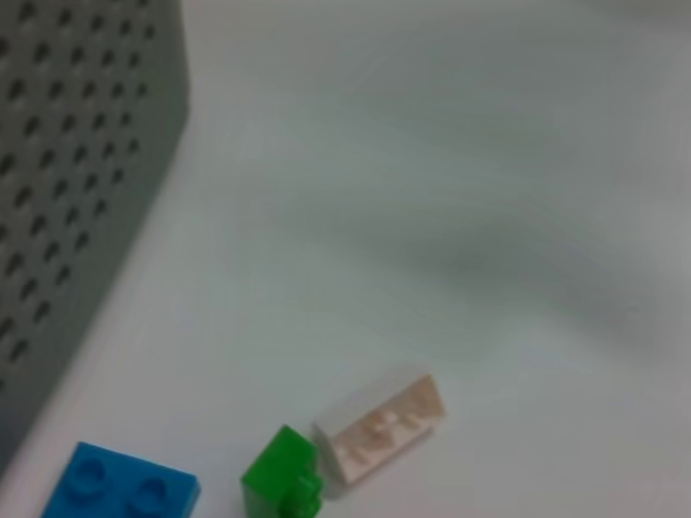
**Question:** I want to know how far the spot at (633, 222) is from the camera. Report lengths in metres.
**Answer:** approximately 0.257 m

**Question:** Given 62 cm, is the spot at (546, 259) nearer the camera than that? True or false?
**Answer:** true

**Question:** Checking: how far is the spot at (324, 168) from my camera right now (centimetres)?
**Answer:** approximately 26.6 cm

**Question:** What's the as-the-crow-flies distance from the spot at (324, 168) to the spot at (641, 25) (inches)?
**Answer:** approximately 5.0 in

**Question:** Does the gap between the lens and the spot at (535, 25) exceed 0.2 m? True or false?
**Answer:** true

